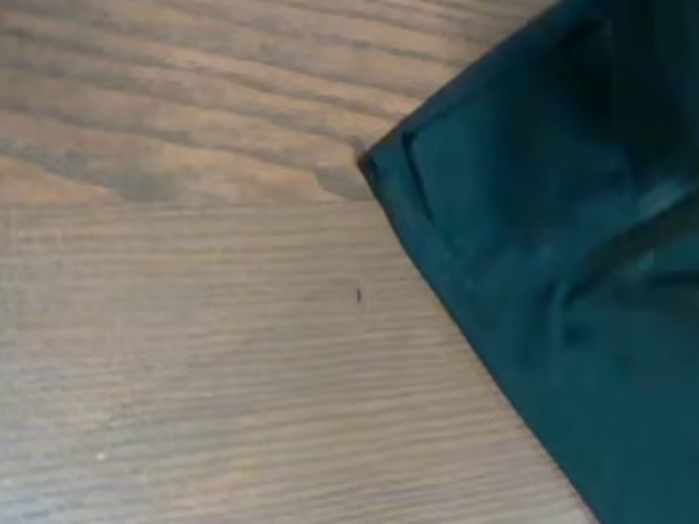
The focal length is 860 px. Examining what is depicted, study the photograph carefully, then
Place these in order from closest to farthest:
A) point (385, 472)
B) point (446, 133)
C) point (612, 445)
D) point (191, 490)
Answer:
point (191, 490)
point (385, 472)
point (446, 133)
point (612, 445)

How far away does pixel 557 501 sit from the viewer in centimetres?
38.9

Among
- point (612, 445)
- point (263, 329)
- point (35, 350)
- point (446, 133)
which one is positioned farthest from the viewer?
point (612, 445)

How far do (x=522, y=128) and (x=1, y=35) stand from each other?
0.750 ft

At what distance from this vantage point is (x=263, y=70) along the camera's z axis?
32.1cm

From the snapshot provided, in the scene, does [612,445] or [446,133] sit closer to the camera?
[446,133]

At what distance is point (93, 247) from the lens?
0.276 metres

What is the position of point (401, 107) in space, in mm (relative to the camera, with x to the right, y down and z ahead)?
(20, -63, 358)

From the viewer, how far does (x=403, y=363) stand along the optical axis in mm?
346

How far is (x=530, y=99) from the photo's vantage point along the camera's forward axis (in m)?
0.400

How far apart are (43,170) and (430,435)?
0.600 feet

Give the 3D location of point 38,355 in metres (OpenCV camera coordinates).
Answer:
(-0.098, 0.029, 0.262)

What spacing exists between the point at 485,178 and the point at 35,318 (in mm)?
203

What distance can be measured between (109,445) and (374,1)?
206 millimetres

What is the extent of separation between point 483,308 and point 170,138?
155 mm

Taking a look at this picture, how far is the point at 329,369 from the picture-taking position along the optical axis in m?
0.325

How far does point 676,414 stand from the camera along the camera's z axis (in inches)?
17.38

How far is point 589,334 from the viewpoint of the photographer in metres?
0.410

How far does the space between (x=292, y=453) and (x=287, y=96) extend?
0.133 meters

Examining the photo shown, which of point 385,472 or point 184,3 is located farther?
point 385,472

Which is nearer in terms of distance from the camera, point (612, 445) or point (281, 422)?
point (281, 422)

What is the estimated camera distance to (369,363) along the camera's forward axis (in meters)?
0.336

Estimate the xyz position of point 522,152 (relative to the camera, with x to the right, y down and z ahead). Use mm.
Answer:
(76, -49, 394)
